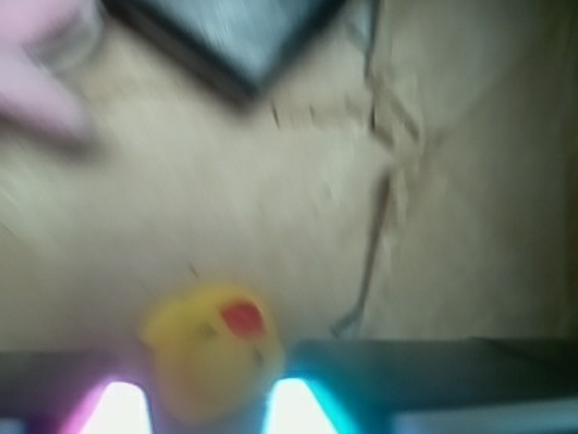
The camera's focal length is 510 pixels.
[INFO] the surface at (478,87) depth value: 14.5 centimeters
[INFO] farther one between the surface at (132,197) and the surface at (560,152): the surface at (560,152)
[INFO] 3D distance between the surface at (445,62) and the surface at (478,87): 1.1 centimeters
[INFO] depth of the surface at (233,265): 13.6 centimeters
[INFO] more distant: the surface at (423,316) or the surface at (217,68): the surface at (423,316)
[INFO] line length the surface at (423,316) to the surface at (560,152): 5.8 centimeters
